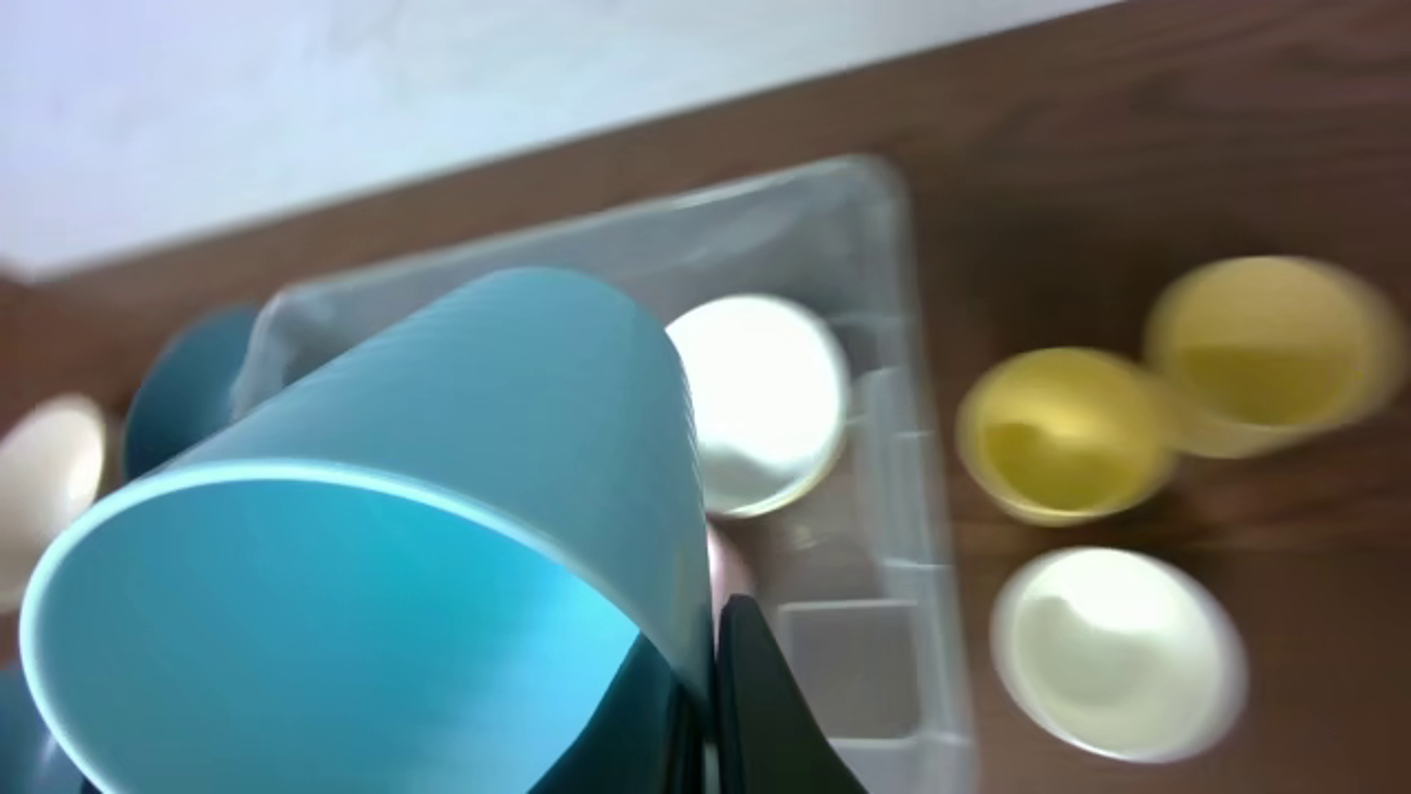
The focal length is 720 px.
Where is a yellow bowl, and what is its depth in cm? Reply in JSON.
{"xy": [1061, 428], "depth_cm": 35.6}
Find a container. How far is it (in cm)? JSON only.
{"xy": [889, 676], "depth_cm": 36.8}
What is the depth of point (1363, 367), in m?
0.276
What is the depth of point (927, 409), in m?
0.409
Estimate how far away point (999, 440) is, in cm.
33.9
